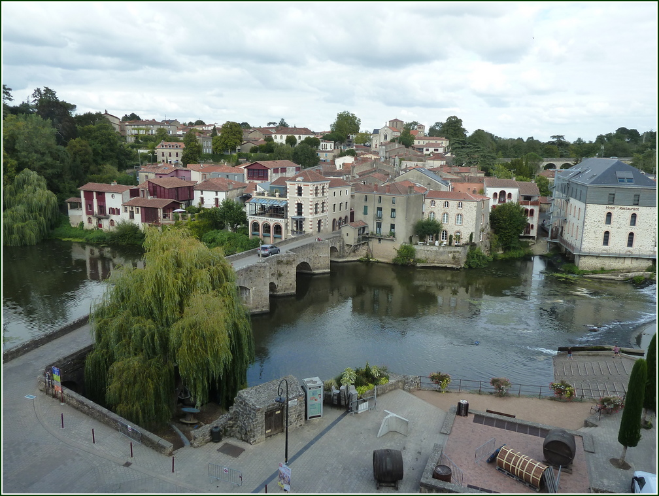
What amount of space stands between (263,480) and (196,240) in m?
11.1

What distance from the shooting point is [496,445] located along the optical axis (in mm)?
16141

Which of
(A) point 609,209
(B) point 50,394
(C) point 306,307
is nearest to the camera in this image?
(B) point 50,394

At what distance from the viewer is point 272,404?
53.3 ft

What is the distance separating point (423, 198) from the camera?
5094 cm

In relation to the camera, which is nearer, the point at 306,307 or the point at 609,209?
the point at 306,307

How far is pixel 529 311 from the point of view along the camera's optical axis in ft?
117

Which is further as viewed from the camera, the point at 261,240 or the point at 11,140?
the point at 11,140

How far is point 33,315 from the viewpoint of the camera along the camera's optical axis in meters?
32.9

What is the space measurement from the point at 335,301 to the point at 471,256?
17576mm

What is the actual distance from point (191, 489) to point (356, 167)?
61460mm

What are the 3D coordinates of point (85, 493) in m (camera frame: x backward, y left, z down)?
(-12.88, 6.49, 6.50)

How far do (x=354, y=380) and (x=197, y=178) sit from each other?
5350cm

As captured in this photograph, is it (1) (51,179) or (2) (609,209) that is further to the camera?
(1) (51,179)

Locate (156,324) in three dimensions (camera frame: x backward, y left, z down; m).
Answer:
(-18.20, 6.50, 2.89)

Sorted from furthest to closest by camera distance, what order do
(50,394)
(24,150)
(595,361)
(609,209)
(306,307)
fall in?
(24,150), (609,209), (306,307), (595,361), (50,394)

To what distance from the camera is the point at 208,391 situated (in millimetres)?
19344

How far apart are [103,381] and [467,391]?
49.1 feet

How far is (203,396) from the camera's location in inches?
722

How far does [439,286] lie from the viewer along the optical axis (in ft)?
140

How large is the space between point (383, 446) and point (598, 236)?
134 ft

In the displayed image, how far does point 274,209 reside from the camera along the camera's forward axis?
5138 cm

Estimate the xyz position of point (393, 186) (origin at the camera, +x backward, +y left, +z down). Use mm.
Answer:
(-49969, -6640, -6303)
